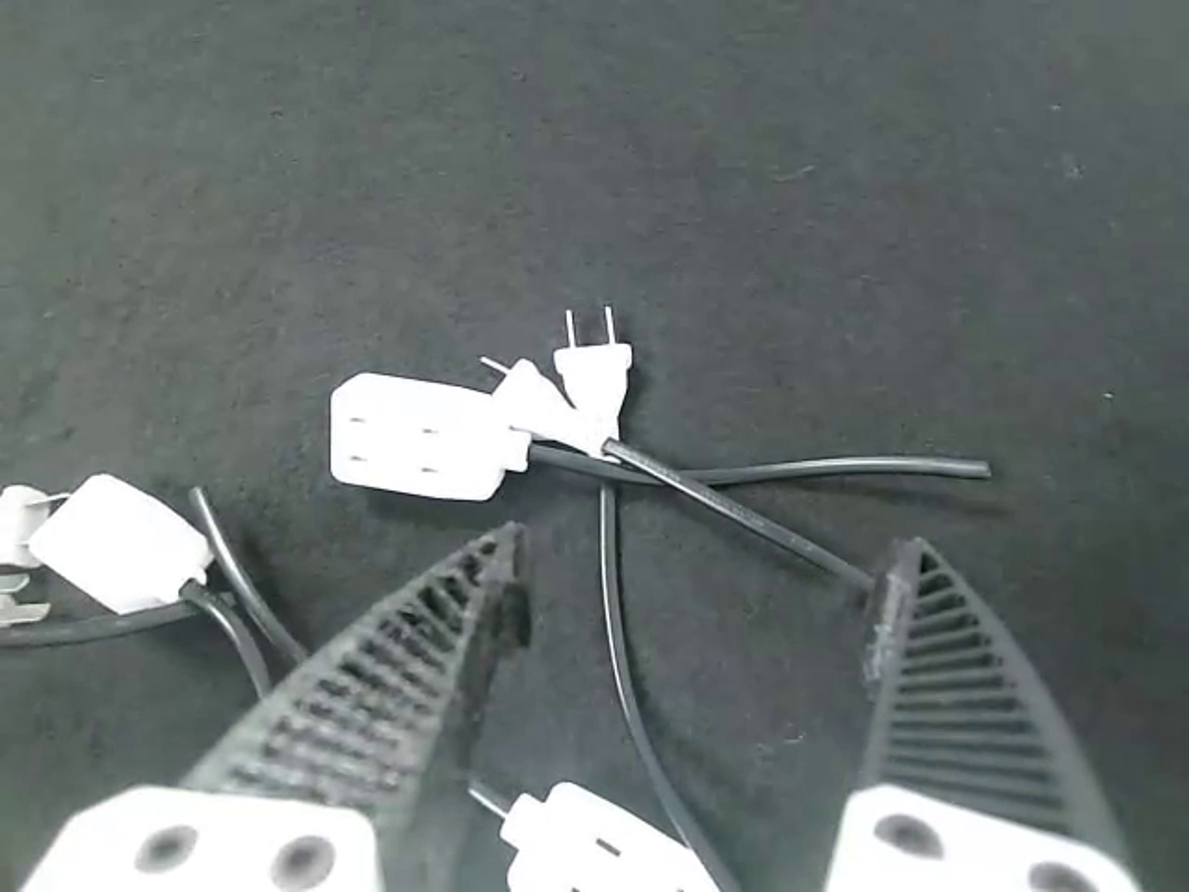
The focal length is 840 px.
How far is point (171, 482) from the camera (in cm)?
26.7
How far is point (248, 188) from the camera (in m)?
0.31
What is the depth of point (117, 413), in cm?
27.9
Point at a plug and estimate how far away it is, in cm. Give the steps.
Pixel: (591, 370)
Edge pixels: (554, 363), (627, 377)
Span in pixels = sqrt((627 - 554)^2 + (377 - 363)^2) = 74 px
Physical span: about 2.3 cm
Depth = focal length * physical span / span in pixels = 840 * 2.3 / 74 = 26.1 cm
